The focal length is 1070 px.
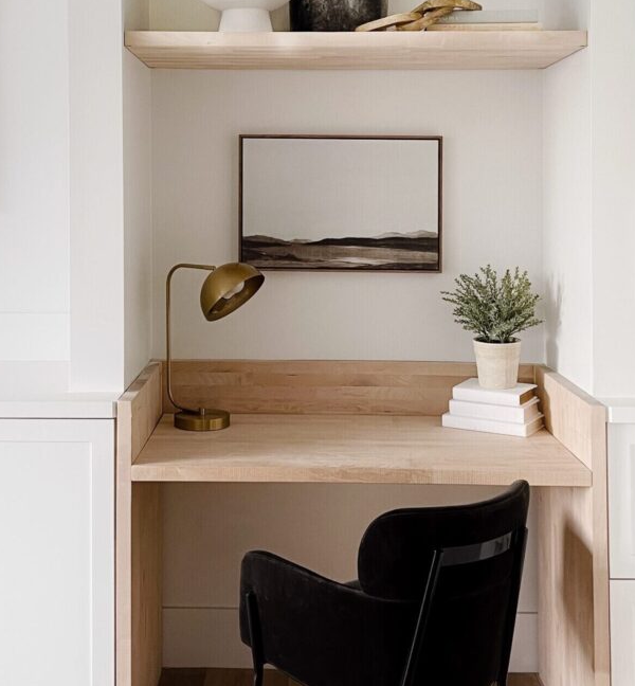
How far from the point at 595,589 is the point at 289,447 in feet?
2.50

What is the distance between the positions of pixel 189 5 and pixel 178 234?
0.64 metres

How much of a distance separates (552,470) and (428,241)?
857 millimetres

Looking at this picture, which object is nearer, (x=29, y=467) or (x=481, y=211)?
(x=29, y=467)

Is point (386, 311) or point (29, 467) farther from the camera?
point (386, 311)

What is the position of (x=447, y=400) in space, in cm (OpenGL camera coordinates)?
(36, -16, -299)

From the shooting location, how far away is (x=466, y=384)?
284 cm

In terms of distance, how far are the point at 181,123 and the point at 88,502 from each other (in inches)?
44.8

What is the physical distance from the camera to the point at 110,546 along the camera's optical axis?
2.44m

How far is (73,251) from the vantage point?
2553 millimetres

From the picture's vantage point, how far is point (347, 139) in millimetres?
2994

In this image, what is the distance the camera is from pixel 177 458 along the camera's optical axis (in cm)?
245

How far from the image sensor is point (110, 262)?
256 centimetres

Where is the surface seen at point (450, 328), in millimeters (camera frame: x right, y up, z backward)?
(377, 41, -3067)

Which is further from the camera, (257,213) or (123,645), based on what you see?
(257,213)

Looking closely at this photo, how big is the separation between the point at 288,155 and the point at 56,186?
2.13ft

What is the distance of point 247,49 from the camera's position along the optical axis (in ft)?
8.37

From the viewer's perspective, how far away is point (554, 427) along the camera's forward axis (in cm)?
276

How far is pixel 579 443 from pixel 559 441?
17cm

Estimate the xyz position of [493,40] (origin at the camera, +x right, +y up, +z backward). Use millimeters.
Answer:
(419, 719, -2552)

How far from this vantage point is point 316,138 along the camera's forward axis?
9.82 feet
